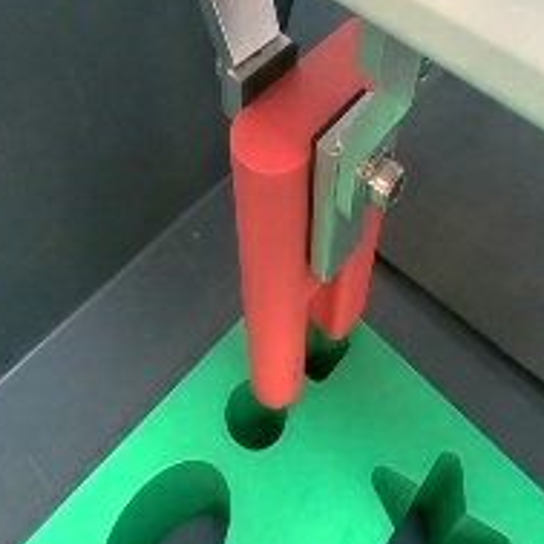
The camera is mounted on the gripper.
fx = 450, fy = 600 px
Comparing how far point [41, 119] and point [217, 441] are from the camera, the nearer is point [217, 441].
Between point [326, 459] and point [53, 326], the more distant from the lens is point [53, 326].
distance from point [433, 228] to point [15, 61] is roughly 24 cm
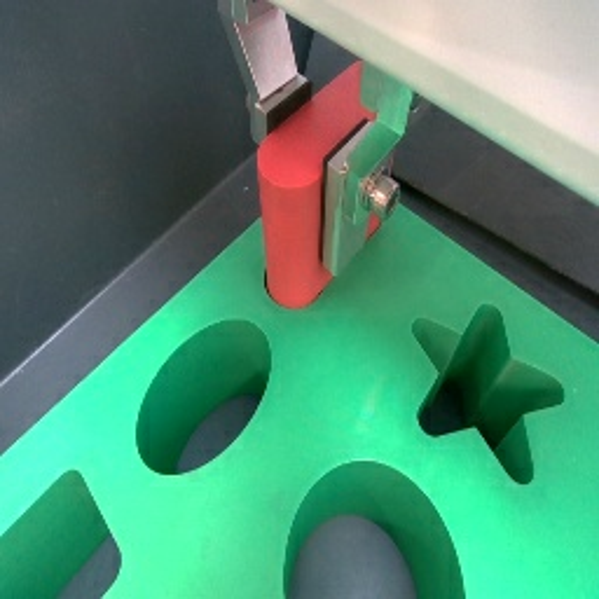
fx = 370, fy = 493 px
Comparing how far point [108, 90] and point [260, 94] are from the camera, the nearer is point [260, 94].
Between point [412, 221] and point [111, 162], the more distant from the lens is point [111, 162].
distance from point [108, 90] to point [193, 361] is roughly 13 cm
